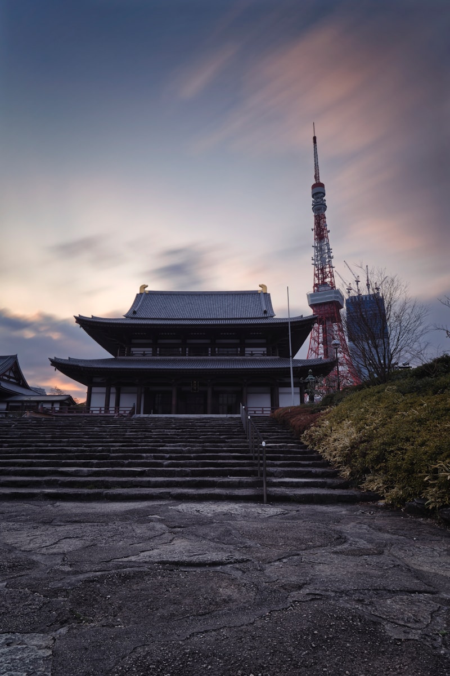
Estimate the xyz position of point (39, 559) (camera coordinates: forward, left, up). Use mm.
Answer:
(3703, 1866, -2216)

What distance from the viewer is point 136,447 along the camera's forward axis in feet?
37.2

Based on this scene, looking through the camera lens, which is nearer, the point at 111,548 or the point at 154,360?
the point at 111,548

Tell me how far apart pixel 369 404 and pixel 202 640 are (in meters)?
8.80

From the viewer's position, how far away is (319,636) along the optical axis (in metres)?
2.27

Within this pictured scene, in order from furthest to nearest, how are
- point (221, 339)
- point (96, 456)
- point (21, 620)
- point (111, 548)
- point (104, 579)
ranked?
1. point (221, 339)
2. point (96, 456)
3. point (111, 548)
4. point (104, 579)
5. point (21, 620)

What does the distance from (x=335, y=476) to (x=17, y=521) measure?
250 inches

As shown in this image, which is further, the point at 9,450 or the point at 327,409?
the point at 327,409

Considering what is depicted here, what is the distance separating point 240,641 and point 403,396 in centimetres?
816

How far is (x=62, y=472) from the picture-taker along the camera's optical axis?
8742 mm

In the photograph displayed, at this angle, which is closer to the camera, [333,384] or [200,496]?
[200,496]

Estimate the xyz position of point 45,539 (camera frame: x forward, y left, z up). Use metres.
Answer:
(4.40, 2.14, -2.40)

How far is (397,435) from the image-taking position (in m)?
7.09

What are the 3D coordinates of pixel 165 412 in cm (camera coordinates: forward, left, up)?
(2739, 445, -553)

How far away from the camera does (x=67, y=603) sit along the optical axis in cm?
274

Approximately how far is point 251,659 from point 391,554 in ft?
8.09

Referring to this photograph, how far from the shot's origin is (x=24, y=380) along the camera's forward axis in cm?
4128

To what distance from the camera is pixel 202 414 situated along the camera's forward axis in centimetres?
2292

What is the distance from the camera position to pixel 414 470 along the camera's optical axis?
6012mm

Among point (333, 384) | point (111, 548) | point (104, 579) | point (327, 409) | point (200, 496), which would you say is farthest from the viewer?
point (333, 384)

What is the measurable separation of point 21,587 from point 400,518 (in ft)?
16.5

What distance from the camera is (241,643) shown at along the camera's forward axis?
222 cm

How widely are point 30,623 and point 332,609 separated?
2065 millimetres
